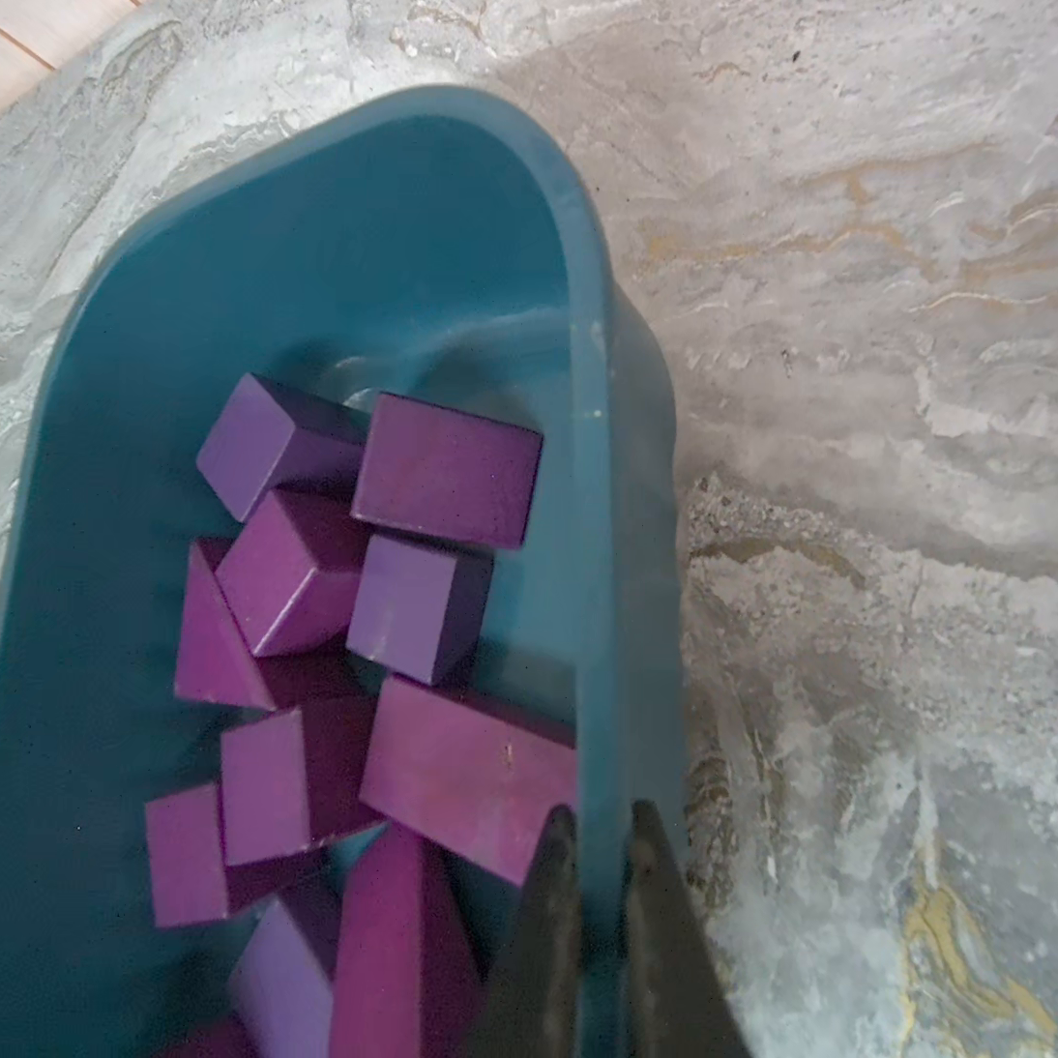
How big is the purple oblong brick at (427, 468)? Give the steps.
Actual size ≈ 4.2 cm
Endpoints: (364, 454), (532, 492)
Apparent size = √((532 - 364)² + (492 - 454)²) = 172 px
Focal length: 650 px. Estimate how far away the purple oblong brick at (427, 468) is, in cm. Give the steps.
Depth = focal length · actual size / apparent size = 650 · 4.2 / 172 = 15.9 cm
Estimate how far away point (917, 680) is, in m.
0.140
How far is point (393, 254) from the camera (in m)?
0.165
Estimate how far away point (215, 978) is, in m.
0.178
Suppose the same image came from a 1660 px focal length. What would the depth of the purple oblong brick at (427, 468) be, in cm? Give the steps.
Depth = focal length · actual size / apparent size = 1660 · 4.2 / 172 = 40.5 cm
